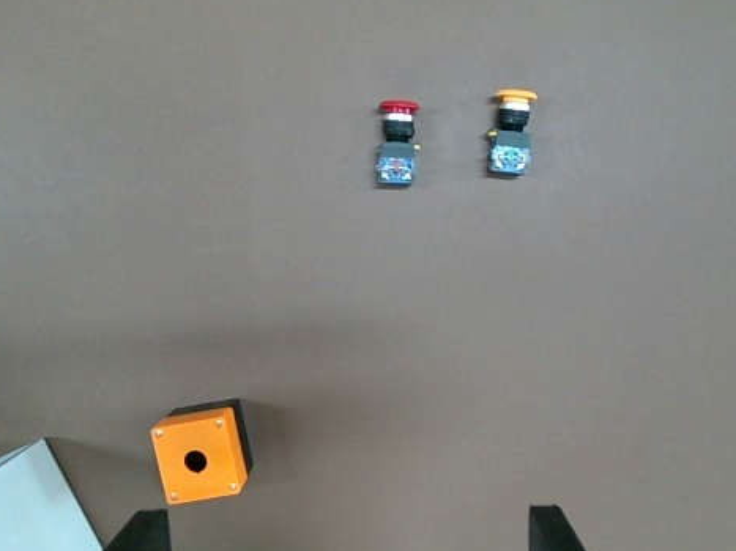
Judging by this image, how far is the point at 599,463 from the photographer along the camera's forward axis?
0.629 metres

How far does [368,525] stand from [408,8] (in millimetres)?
528

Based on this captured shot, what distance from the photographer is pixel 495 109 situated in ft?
1.961

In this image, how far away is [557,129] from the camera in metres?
0.598

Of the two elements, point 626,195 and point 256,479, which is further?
point 256,479

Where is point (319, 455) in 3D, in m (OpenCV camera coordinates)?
(-0.051, 0.190, 0.637)

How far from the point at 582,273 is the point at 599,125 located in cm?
14.7

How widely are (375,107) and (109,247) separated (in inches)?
11.86

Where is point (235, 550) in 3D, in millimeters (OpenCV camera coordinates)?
(-143, 297, 650)

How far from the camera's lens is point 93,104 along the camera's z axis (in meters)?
0.610

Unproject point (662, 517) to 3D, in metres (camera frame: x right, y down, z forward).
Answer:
(0.317, 0.261, 0.632)

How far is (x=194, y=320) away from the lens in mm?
627

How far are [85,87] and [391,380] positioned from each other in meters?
0.419

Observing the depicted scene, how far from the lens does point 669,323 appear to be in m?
0.613

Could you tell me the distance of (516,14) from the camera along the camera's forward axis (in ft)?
1.930

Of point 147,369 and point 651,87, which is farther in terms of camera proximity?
point 147,369

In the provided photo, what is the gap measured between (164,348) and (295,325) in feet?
0.450

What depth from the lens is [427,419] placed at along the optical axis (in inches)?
24.80

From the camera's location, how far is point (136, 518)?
0.152 metres

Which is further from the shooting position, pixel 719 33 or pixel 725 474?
pixel 725 474

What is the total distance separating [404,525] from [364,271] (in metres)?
0.276
